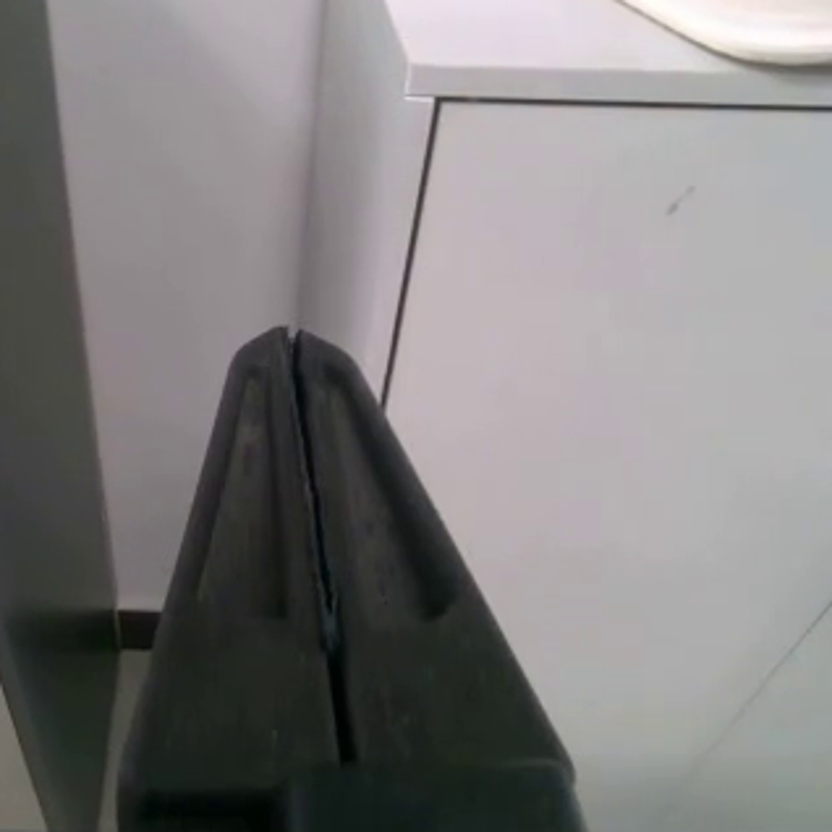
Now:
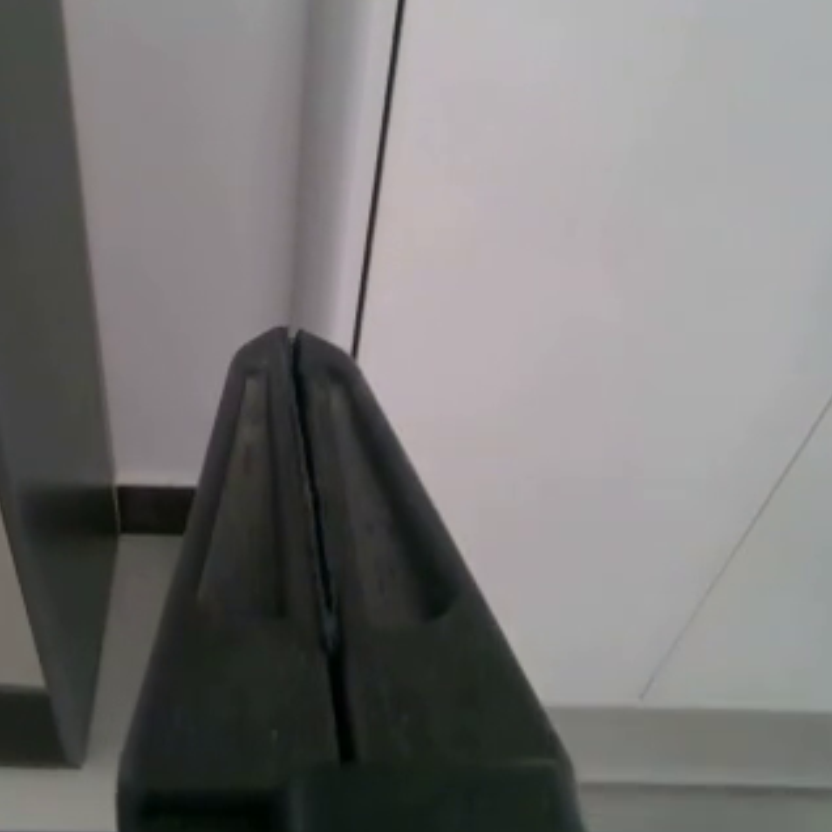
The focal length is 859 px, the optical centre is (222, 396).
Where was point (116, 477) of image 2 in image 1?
[117, 601]
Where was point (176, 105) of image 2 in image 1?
[176, 296]
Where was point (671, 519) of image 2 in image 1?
[639, 721]
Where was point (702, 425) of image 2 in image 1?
[666, 658]
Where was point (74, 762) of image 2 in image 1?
out of view
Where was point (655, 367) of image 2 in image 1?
[620, 620]
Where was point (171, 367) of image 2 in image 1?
[170, 507]
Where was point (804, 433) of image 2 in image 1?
[761, 663]
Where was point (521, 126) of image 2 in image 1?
[494, 464]
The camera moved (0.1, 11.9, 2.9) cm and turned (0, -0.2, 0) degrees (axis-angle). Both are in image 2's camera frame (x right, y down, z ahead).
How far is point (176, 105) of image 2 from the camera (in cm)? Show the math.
In image 1: (176, 296)
Lens distortion: small
Corrected for the turn = (176, 296) rotated by (0, 0.2, 0) degrees = (179, 296)
Parallax in y = 296 − 105 = 191 px
Pixels from centre = 296 − 396 = -100 px
Depth = (focal length × move down − pixels from centre × move ahead) / parallax = (859 × 11.9 − (-100) × 2.9) / 191 = (10222.1 − (-290)) / 191 = 10512.1 / 191 = 55.0 cm
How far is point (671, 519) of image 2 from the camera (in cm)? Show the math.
In image 1: (639, 721)
Lens distortion: small
Corrected for the turn = (639, 721) rotated by (0, 0.2, 0) degrees = (643, 722)
Parallax in y = 722 − 519 = 203 px
Pixels from centre = 722 − 396 = 326 px
Depth = (focal length × move down − pixels from centre × move ahead) / parallax = (859 × 11.9 − 326 × 2.9) / 203 = (10222.1 − 945.4) / 203 = 9276.7 / 203 = 45.7 cm
